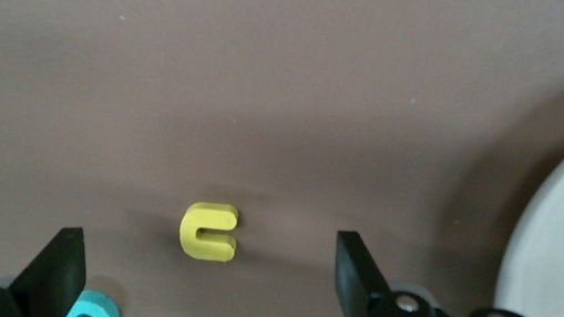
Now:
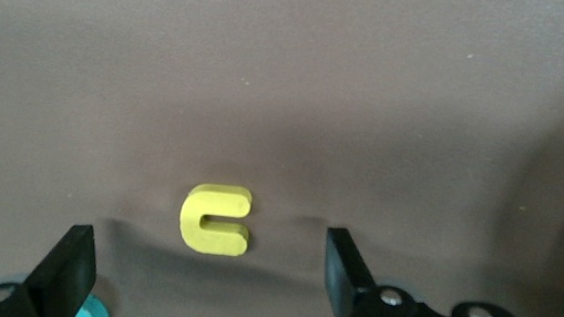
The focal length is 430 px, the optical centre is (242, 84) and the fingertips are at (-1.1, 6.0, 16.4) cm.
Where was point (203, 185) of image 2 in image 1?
[198, 203]
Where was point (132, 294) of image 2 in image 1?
[139, 292]
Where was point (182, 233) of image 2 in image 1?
[181, 242]
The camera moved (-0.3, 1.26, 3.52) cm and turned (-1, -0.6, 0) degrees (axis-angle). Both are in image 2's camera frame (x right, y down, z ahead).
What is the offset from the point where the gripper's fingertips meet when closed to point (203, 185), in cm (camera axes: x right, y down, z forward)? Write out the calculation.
Same point in image 1: (198, 203)
Lens distortion: small
Corrected for the turn = (198, 203) rotated by (1, 0.6, 0) degrees = (203, 195)
Disparity in y = 195 - 185 = 10 px
Pixels from centre = 195 - 84 = 111 px
Depth = (focal length × move down - pixels from centre × move ahead) / disparity = (430 × 1.26 - 111 × 3.52) / 10 = (541.8 - 390.72) / 10 = 151.08 / 10 = 15.1 cm
Right of the camera = (x - centre x) × depth / focal length = (203 - 242) × 15.1 / 430 = -1.4 cm
Down from the camera = (y - centre y) × depth / focal length = (185 - 84) × 15.1 / 430 = 3.5 cm
From the fingertips = (right, down, depth) - fingertips = (-1.4, 3.5, 15.1) - (-1.1, 6.0, 16.4) = (-0.3, -2.5, -1.3) cm
Between the fingers? no
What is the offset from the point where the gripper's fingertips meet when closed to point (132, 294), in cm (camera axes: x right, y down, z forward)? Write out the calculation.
Same point in image 1: (139, 292)
Lens distortion: small
Corrected for the turn = (139, 292) rotated by (1, 0.6, 0) degrees = (145, 282)
Disparity in x = 145 - 132 = 13 px
Pixels from centre = 145 - 242 = -97 px
Depth = (focal length × move right - pixels from centre × move ahead) / disparity = (430 × (-0.3) - (-97) × 3.52) / 13 = (-129 - (-341.44)) / 13 = 212.44 / 13 = 16.3 cm
Right of the camera = (x - centre x) × depth / focal length = (132 - 242) × 16.3 / 430 = -4.2 cm
Down from the camera = (y - centre y) × depth / focal length = (294 - 84) × 16.3 / 430 = 8.0 cm
From the fingertips = (right, down, depth) - fingertips = (-4.2, 8.0, 16.3) - (-1.1, 6.0, 16.4) = (-3.1, 2.0, -0.1) cm
Between the fingers? no
